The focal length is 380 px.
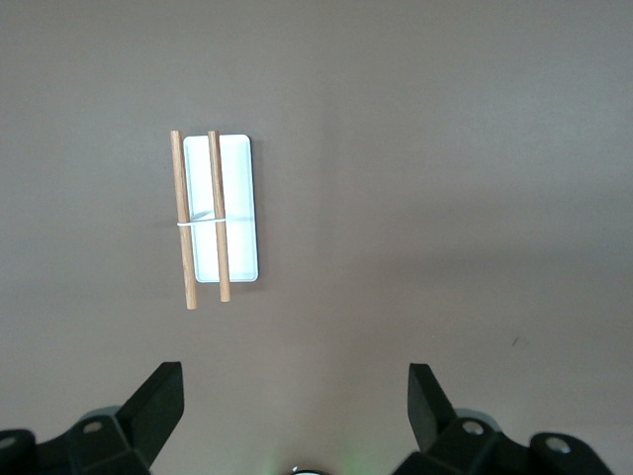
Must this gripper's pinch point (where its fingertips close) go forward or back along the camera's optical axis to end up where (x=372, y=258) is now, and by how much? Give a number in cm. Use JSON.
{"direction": "forward", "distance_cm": 48.7}

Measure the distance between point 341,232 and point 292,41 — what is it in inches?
12.23

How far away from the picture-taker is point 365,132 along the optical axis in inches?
24.24

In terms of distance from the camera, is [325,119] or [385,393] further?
[385,393]

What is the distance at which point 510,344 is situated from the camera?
2.212 ft

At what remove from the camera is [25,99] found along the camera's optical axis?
0.613 metres

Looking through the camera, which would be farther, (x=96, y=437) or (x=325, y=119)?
(x=325, y=119)

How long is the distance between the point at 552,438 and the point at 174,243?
0.634 metres

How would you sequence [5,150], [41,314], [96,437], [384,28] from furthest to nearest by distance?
1. [41,314]
2. [5,150]
3. [384,28]
4. [96,437]

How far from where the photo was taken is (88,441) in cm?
10.1

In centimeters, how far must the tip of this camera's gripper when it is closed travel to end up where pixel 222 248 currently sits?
42.1

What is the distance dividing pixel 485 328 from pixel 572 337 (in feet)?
0.514

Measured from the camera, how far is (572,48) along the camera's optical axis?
1.936 feet

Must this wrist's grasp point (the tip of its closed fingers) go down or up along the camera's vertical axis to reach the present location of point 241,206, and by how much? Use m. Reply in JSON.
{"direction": "up", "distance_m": 0.120}

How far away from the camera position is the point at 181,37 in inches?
23.39

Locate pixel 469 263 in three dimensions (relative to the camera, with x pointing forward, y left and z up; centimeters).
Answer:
(65.0, -25.5, -3.7)

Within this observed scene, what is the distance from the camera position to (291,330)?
674mm

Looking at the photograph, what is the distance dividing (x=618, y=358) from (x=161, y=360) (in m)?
0.816

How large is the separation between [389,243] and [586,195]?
334 millimetres

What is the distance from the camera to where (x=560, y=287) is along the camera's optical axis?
0.655 m

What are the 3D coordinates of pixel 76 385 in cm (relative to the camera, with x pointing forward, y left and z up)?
(69.7, 44.6, -26.4)

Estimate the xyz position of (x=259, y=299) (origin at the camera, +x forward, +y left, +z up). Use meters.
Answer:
(0.666, 0.104, -0.100)

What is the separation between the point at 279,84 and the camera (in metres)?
0.605

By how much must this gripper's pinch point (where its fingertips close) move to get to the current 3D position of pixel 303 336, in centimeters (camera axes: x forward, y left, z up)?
(51.2, 1.9, -10.5)

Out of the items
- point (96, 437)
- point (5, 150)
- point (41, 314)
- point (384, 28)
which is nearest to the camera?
point (96, 437)

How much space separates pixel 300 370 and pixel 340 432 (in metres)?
0.145

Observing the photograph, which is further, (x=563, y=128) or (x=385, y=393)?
(x=385, y=393)
